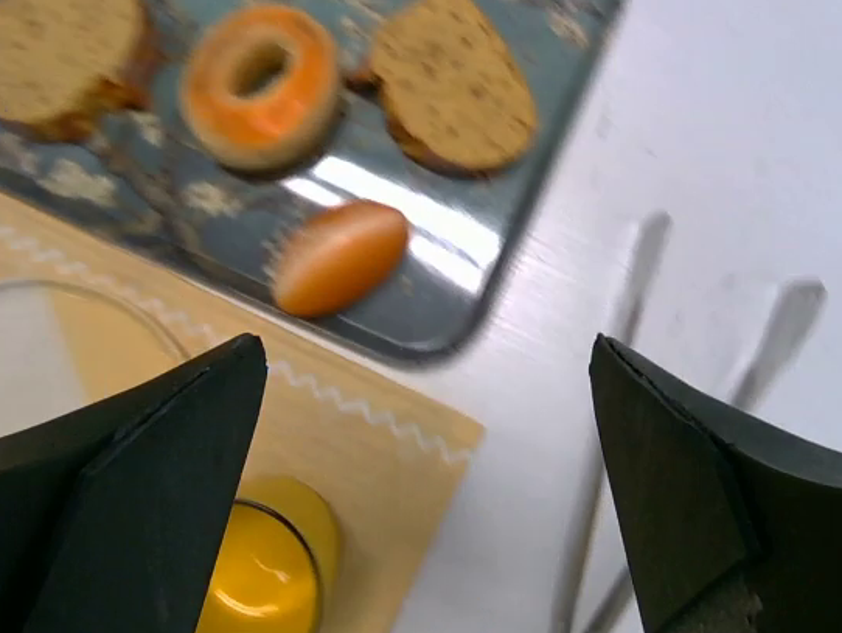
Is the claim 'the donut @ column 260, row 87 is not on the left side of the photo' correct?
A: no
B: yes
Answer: A
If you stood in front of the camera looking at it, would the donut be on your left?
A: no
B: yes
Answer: A
